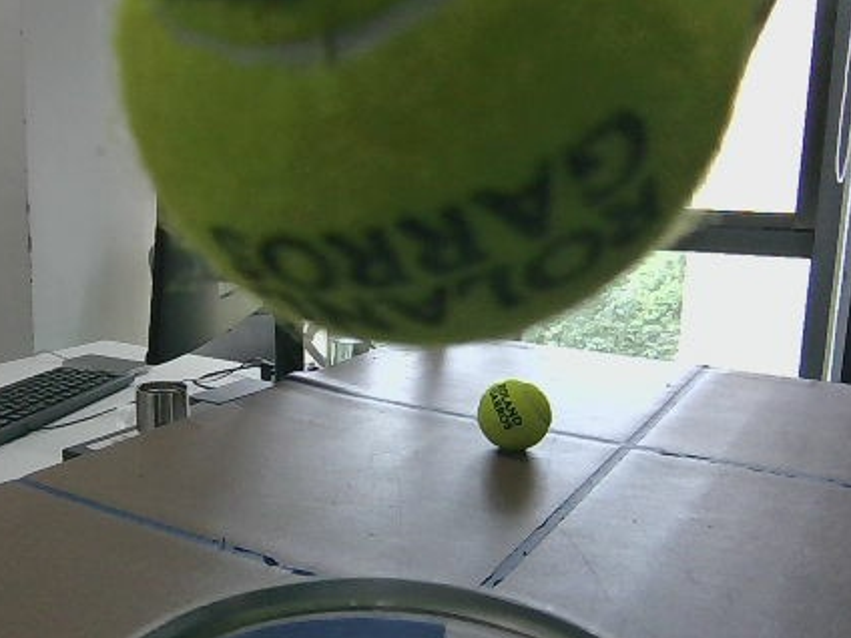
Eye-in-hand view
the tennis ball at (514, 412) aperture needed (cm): 6.6
